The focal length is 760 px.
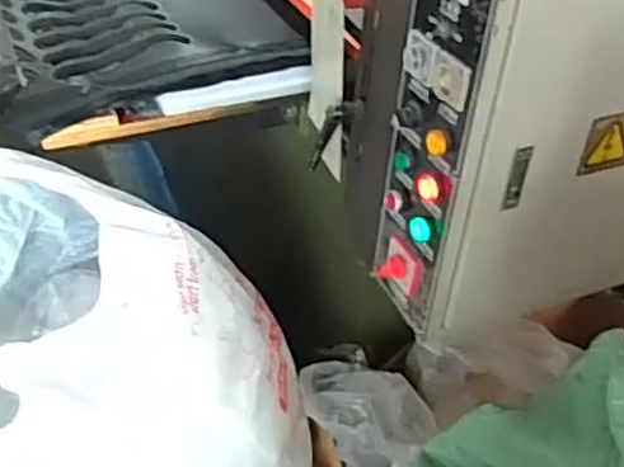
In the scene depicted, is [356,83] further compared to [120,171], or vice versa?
[120,171]

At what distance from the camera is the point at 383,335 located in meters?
1.301

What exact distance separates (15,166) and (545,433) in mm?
767

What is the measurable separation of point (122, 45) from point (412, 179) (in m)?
0.578

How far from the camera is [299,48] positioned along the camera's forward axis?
3.883ft

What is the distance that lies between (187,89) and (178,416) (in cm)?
48.3

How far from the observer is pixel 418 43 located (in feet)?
2.675

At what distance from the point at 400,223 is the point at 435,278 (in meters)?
0.083

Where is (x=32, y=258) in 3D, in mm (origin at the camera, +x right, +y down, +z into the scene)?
(-471, 40, 1261)

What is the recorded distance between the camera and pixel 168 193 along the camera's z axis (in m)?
2.524

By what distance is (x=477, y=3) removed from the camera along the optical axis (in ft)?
2.368

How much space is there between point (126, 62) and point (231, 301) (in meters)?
0.408

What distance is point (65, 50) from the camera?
1205mm

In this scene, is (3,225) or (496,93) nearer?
(496,93)

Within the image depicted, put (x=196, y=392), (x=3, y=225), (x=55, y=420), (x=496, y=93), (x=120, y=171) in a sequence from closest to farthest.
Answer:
(x=496, y=93), (x=55, y=420), (x=196, y=392), (x=3, y=225), (x=120, y=171)

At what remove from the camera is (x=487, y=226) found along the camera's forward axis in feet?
2.991

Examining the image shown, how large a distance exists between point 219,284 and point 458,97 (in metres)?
0.477

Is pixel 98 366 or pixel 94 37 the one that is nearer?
pixel 98 366

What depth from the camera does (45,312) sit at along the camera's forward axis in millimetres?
1207

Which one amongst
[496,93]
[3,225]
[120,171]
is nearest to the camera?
[496,93]

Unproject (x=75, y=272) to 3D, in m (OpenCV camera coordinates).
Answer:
(-0.407, 0.065, 1.293)

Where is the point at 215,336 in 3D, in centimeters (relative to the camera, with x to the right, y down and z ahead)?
(-12.9, 13.5, 101.0)

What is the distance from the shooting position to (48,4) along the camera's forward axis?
1316 mm
